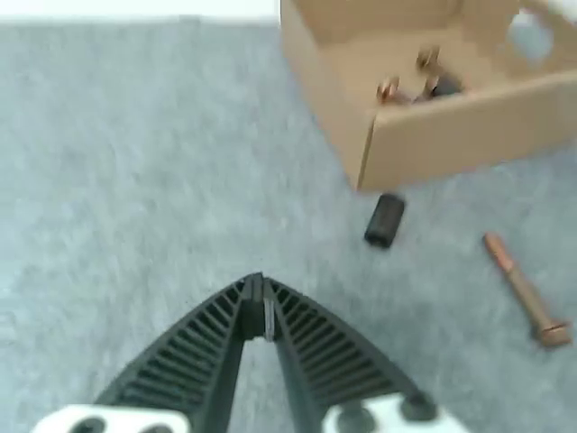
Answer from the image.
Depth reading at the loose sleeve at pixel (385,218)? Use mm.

About 258 millimetres.

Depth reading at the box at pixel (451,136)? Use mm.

About 262 millimetres.

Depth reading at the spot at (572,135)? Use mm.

About 307 millimetres.

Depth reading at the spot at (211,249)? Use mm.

About 261 millimetres.

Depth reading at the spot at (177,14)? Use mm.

About 419 millimetres.

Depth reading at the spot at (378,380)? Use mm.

About 81 millimetres.

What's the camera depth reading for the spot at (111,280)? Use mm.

About 248 millimetres.

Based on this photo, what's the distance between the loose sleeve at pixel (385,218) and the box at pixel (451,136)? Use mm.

68 millimetres or so.

